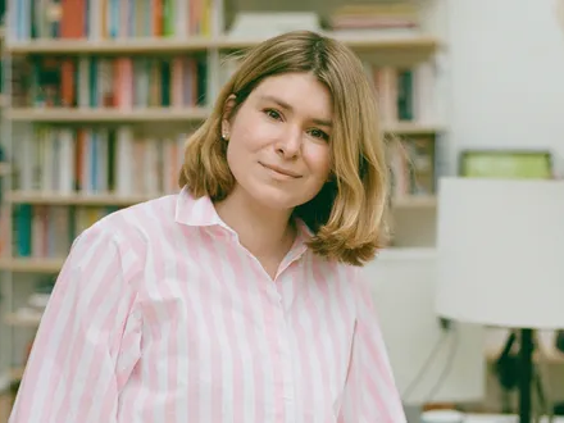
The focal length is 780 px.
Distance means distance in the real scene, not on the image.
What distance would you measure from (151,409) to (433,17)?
250cm

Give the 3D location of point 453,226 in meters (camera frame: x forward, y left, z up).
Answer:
(1.77, -0.39, -0.03)

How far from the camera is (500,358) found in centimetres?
214

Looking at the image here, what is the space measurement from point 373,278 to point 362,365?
2.40ft

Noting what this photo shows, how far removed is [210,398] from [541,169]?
211 centimetres

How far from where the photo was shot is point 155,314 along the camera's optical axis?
1055mm

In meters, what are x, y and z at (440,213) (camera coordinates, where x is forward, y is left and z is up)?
(1.83, -0.37, 0.00)

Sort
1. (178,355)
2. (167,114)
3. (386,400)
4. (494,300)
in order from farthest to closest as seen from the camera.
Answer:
(167,114) > (494,300) > (386,400) > (178,355)

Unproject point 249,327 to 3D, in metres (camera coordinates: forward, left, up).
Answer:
(1.10, 0.05, -0.16)

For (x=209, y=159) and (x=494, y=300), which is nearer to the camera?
(x=209, y=159)

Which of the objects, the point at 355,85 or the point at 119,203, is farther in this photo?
the point at 119,203

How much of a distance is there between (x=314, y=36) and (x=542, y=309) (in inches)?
34.4

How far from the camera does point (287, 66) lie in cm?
109

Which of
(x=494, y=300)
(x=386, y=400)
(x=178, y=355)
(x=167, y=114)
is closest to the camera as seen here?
(x=178, y=355)

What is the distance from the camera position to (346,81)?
1097mm

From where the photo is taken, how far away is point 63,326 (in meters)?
1.03

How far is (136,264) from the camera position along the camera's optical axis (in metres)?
1.05

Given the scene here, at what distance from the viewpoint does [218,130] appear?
3.96 ft

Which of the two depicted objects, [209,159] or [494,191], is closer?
[209,159]

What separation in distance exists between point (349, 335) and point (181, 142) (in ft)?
6.69

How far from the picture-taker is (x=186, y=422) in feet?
3.40

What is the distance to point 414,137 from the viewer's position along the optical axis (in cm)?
306

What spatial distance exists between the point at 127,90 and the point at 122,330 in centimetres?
227
